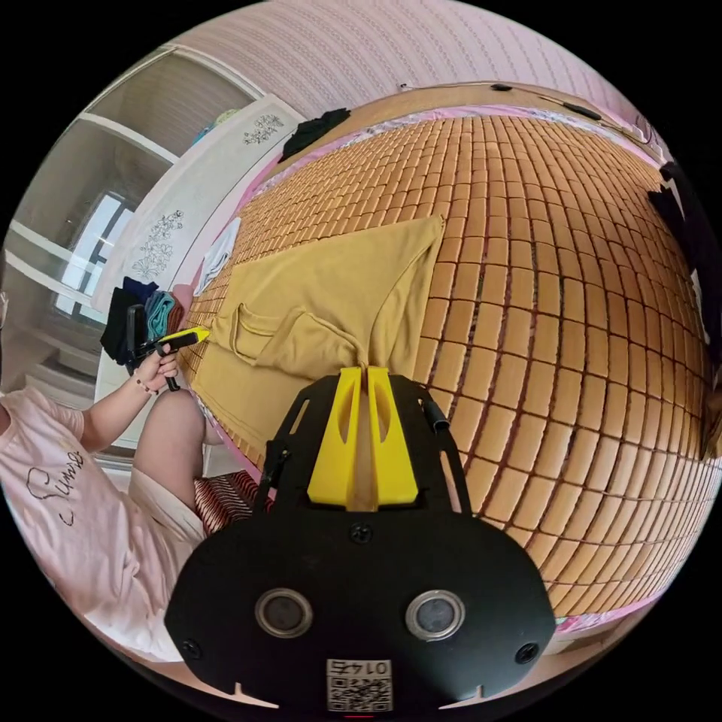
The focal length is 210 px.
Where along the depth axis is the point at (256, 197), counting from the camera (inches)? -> 31.0 inches
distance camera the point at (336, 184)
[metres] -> 0.390 metres
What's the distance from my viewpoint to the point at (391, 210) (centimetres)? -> 27.2 centimetres
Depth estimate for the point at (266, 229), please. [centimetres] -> 49.4 centimetres
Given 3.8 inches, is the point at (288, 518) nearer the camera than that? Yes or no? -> Yes
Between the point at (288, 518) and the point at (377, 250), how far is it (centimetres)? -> 27.1 centimetres
